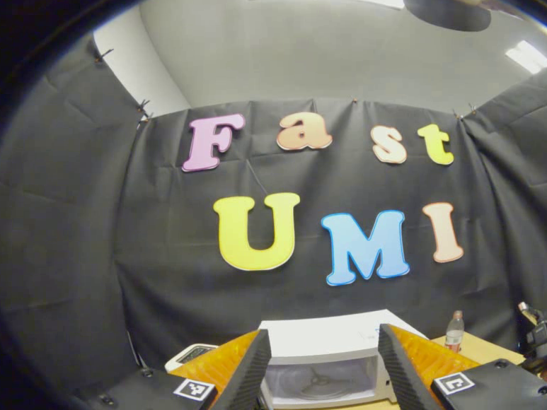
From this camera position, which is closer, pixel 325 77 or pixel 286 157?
pixel 286 157

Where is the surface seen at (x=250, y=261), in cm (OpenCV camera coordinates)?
(-9.1, 24.2, 83.4)

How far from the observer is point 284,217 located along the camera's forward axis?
898 millimetres

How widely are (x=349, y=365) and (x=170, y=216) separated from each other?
0.946 metres

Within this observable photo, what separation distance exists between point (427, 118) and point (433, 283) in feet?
3.560

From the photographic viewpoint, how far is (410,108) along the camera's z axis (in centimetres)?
108.2

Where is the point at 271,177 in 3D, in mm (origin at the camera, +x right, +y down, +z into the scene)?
(-12, -137, 974)

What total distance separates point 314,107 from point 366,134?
32.4 cm

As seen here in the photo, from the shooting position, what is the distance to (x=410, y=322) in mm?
699

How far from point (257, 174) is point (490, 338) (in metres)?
1.481

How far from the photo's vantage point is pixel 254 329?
74.5cm

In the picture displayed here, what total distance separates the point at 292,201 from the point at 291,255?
0.822ft

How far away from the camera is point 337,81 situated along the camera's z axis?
6.667 feet

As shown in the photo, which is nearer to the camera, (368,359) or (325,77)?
(368,359)

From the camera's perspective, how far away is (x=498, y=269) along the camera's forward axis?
25.15 inches

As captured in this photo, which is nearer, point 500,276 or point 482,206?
point 500,276

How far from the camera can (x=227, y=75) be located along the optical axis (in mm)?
2079

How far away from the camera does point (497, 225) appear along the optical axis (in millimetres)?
715

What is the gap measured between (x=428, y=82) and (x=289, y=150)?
2096 millimetres

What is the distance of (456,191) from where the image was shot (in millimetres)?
885

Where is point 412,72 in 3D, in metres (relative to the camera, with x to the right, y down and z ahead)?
(1.317, -1.654, 1.638)

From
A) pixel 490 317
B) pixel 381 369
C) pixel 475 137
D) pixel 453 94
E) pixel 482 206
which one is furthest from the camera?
pixel 453 94

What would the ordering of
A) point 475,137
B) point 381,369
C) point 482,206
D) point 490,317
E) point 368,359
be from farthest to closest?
point 475,137, point 482,206, point 490,317, point 368,359, point 381,369
